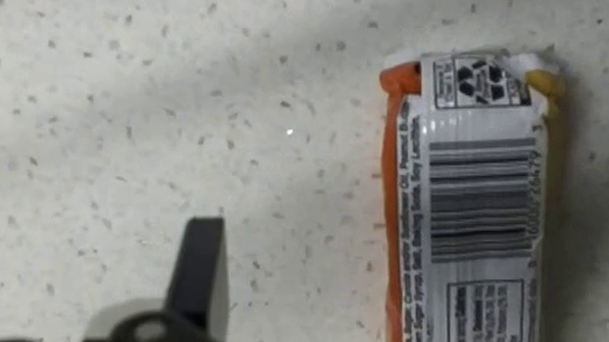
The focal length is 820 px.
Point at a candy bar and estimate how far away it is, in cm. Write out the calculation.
Pixel: (480, 209)
Endpoints: (388, 237), (544, 237)
Span in pixels = 544 - 388 = 156 px
Physical span ≈ 3.8 cm
Distance = focal length · physical span / span in pixels = 820 · 3.8 / 156 = 20.0 cm
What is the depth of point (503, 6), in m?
0.204
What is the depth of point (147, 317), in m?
0.116
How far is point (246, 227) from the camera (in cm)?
23.4
